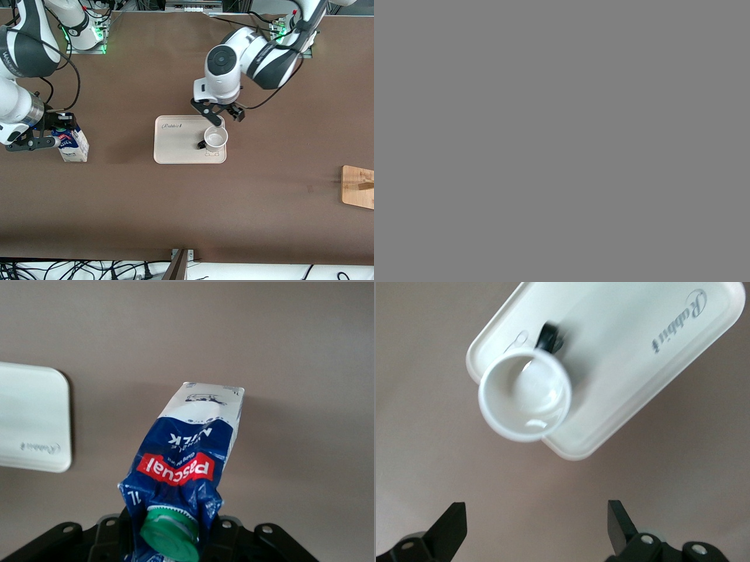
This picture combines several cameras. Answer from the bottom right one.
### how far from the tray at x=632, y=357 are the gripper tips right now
It measures 23.5 cm.

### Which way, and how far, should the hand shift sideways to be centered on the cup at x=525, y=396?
For the cup at x=525, y=396: 2.8 cm to the left.

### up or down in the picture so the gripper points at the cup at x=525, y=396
Move up in the image.

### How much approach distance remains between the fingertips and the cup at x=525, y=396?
16.9 cm in the pointing direction.

